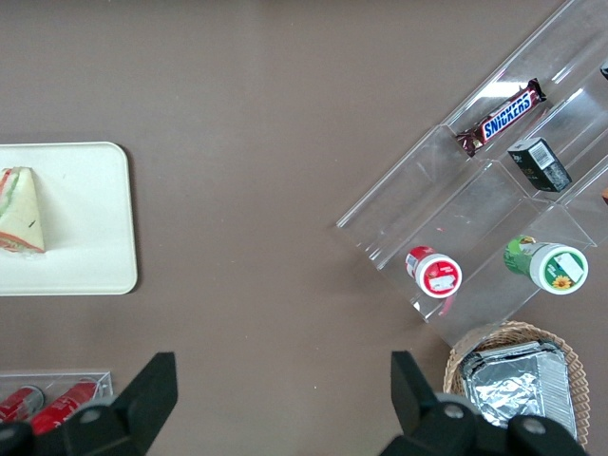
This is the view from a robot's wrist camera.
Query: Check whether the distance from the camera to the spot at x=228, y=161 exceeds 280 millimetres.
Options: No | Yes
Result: Yes
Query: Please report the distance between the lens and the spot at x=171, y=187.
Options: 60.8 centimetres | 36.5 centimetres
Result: 60.8 centimetres
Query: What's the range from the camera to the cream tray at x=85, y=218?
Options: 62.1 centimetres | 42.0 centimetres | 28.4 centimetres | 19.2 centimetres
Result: 62.1 centimetres
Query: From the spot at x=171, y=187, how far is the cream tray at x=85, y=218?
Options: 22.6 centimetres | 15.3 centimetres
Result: 15.3 centimetres
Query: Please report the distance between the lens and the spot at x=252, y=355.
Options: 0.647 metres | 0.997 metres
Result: 0.647 metres
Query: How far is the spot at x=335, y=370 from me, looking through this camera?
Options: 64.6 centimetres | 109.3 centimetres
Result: 64.6 centimetres
